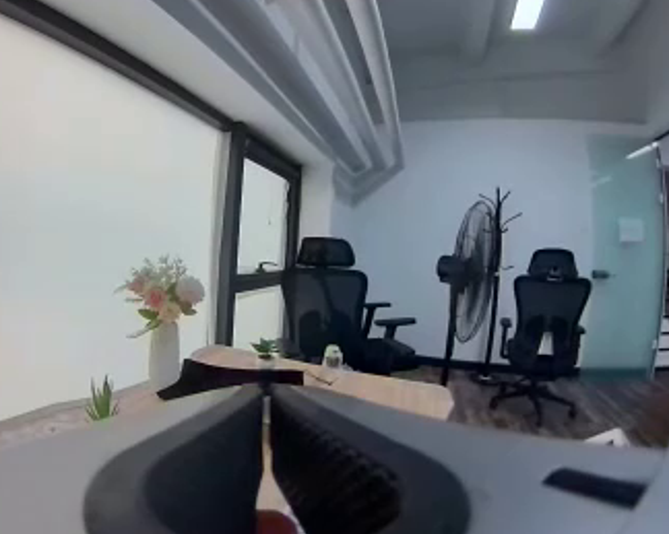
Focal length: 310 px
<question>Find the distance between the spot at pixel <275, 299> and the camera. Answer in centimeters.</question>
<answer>It's roughly 230.6 cm from the lens.</answer>
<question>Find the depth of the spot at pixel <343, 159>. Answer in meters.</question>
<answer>I'd estimate 2.854 m.</answer>
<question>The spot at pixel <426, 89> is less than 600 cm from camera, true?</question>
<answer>Yes.</answer>
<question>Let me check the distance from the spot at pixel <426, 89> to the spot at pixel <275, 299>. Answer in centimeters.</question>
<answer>I'd say 279.3 cm.</answer>
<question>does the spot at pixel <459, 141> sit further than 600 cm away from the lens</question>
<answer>No.</answer>
